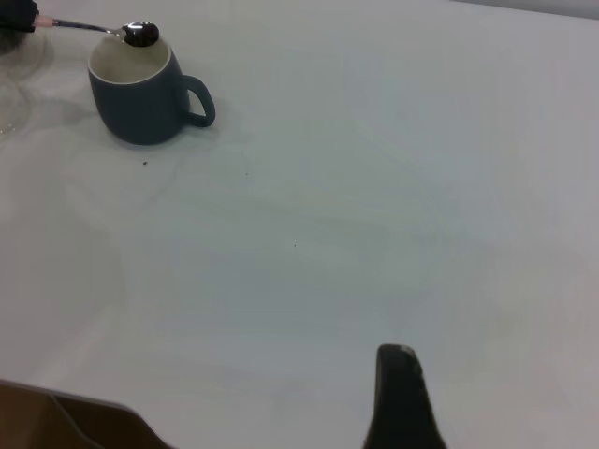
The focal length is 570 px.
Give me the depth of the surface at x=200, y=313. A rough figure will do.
~505 mm
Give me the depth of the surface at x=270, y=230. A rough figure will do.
~551 mm
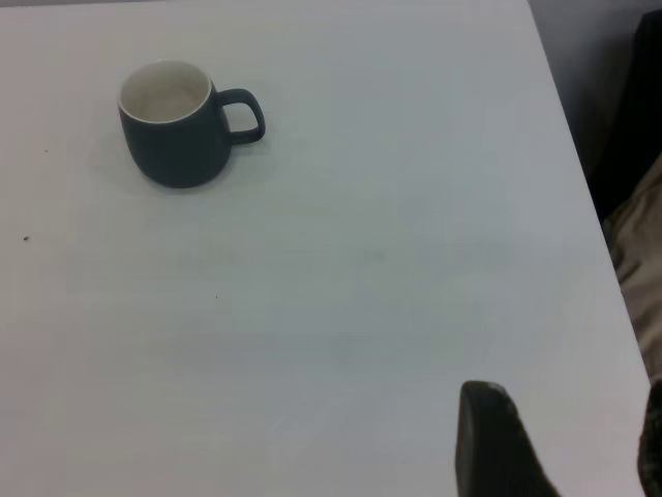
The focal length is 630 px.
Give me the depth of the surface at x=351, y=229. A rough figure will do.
~569 mm
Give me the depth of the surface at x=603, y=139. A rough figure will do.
~1037 mm
